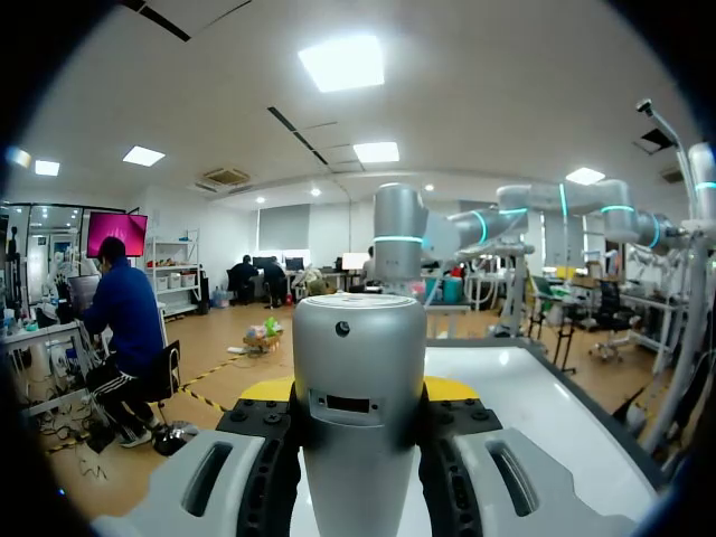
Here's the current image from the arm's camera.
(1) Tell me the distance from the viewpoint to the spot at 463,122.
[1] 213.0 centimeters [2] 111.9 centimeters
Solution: [1] 213.0 centimeters
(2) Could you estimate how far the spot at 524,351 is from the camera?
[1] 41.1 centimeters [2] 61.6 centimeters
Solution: [2] 61.6 centimeters
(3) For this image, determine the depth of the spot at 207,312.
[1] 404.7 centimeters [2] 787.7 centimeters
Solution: [1] 404.7 centimeters
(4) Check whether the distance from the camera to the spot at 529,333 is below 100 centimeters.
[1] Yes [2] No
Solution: [2] No
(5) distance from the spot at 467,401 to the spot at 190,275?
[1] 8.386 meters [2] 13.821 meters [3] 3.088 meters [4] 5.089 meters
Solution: [4] 5.089 meters
